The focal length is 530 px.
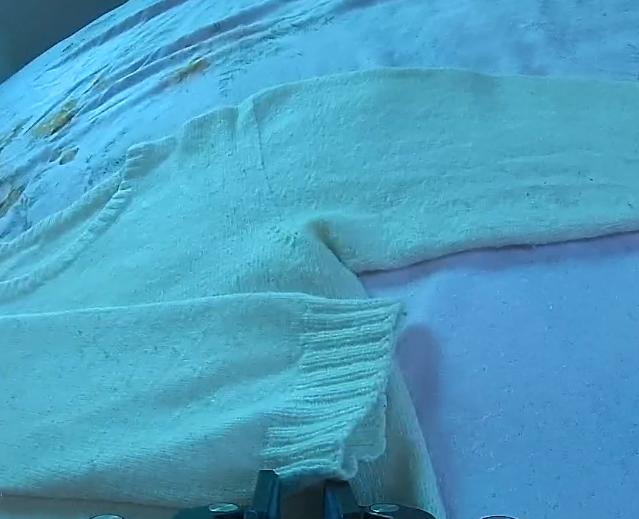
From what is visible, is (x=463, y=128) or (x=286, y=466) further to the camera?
(x=463, y=128)

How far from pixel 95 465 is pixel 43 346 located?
10.1 cm

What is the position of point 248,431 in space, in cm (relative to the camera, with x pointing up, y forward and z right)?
(-5.4, 15.9, -2.3)

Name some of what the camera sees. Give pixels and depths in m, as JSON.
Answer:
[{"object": "ribbed cuff", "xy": [339, 384], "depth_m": 0.168}, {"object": "sweater", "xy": [160, 264], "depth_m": 0.262}]

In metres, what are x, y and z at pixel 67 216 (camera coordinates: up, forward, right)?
(0.037, 0.349, -0.178)

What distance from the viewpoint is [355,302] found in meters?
0.194

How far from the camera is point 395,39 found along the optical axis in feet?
1.164

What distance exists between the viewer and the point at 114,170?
0.367m

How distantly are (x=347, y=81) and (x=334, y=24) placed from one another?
0.121m

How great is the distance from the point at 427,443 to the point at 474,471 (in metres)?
0.018

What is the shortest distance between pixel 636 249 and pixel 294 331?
0.137 metres

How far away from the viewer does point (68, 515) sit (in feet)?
0.580

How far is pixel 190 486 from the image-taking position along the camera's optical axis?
157 mm

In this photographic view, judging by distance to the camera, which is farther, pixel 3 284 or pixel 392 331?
pixel 3 284

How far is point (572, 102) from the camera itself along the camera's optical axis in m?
0.251

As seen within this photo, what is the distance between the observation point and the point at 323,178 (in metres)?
0.262

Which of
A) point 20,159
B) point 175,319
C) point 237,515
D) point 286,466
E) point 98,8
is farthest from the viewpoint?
point 98,8

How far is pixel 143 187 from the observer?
32.5cm
